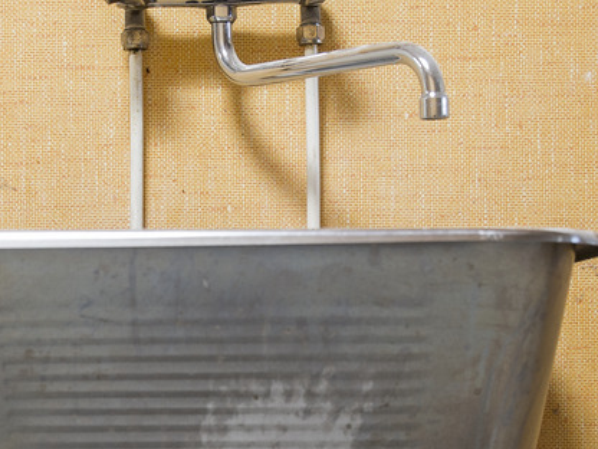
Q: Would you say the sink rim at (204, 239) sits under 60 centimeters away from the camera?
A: Nope
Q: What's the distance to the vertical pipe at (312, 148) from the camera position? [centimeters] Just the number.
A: 114.5
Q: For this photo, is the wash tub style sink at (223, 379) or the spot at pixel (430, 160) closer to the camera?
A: wash tub style sink at (223, 379)
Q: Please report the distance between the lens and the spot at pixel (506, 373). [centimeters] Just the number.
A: 86.0
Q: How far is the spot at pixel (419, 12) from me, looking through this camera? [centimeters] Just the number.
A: 115.5
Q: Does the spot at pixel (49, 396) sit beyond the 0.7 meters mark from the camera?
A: Yep
